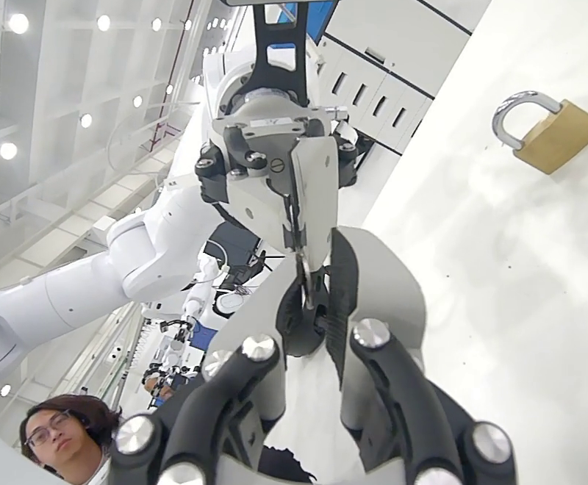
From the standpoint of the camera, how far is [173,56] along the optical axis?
18.717ft

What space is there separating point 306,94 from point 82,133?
17.899 ft

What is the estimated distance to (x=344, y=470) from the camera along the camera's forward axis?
352mm

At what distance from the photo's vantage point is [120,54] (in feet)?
15.275

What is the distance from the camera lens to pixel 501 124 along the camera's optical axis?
228mm

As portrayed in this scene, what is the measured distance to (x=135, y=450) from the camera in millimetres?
65

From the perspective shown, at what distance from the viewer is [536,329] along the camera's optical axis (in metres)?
0.204

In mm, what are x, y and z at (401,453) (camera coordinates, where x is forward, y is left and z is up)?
(64, -21, -40)

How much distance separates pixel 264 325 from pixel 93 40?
5.219 metres

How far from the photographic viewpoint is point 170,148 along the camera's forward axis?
628.1cm

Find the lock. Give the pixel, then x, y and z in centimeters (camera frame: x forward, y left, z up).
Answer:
(547, 130), at (22.2, -16.4, 7.3)

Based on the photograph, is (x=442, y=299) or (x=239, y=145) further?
(x=442, y=299)

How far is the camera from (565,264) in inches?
8.00

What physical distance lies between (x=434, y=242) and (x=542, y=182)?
12.3cm

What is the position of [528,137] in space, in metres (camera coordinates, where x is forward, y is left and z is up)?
(0.237, -0.160, 0.072)

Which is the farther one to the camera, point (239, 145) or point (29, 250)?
point (29, 250)

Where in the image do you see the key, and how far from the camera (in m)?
(301, 275), 0.119 m

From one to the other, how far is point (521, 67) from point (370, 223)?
290 mm

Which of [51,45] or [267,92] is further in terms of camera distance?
[51,45]
